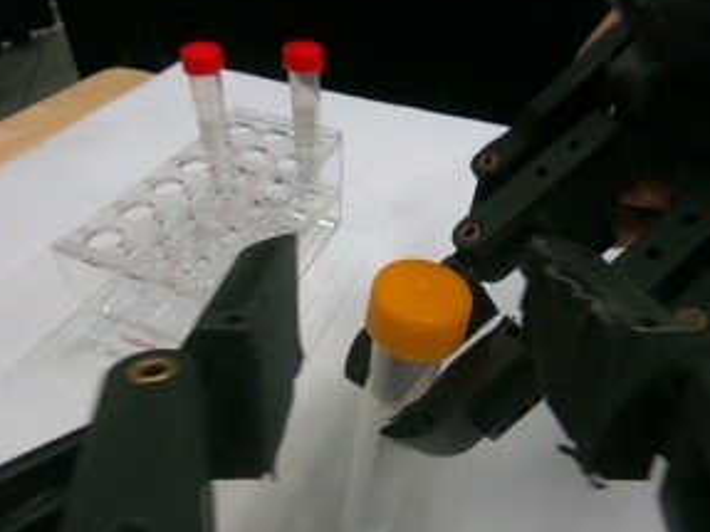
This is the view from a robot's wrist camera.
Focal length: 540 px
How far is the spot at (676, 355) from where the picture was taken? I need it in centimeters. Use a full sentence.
The spot at (676, 355) appears at a camera distance of 7.0 cm.
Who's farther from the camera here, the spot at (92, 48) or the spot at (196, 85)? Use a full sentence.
When the spot at (92, 48) and the spot at (196, 85) are compared by camera distance, the farther is the spot at (92, 48).
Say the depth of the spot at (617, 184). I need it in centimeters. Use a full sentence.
The distance between the lens and the spot at (617, 184) is 14.5 cm.
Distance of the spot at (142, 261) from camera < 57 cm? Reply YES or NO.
YES
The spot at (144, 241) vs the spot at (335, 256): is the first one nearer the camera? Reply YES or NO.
YES
